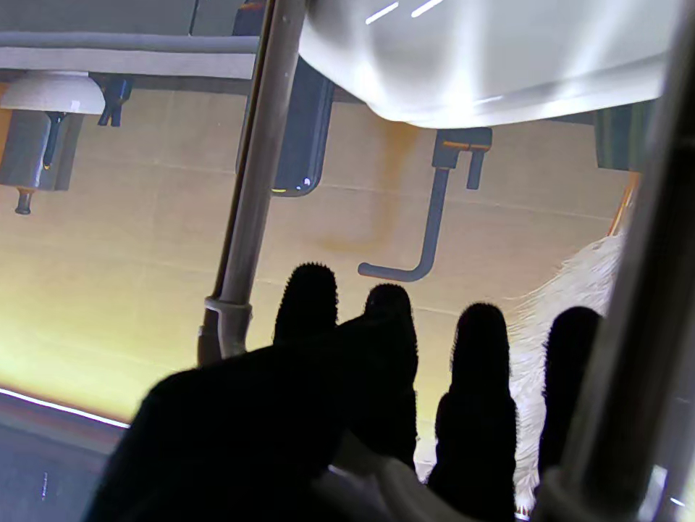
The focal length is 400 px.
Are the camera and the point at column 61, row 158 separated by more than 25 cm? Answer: Yes.
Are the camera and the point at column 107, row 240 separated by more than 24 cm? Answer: Yes.
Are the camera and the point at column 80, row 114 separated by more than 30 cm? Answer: Yes.
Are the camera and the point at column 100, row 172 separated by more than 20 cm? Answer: Yes.
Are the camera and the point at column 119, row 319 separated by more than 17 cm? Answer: Yes.
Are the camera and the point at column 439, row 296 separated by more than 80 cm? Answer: No.
